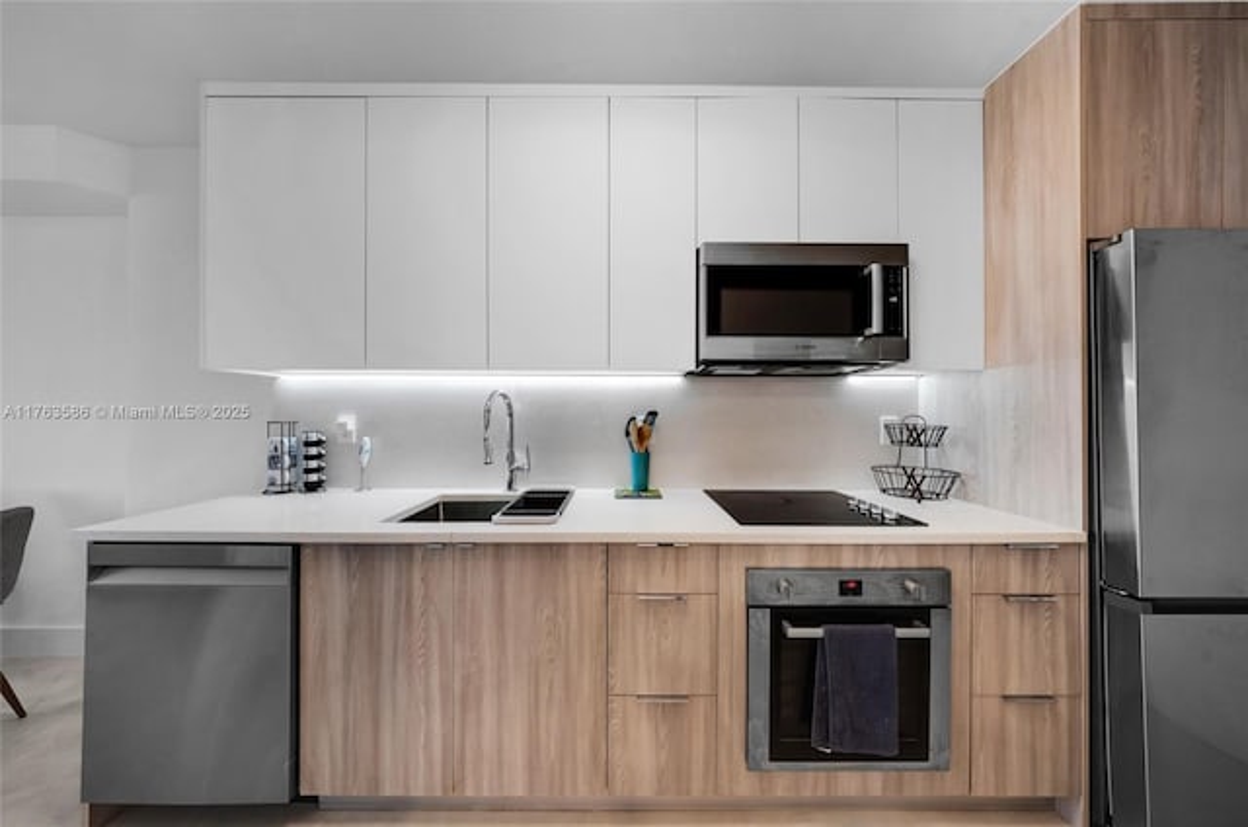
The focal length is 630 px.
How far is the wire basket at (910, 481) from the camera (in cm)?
244.5
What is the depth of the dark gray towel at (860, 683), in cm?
176.4
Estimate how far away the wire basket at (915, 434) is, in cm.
252.2
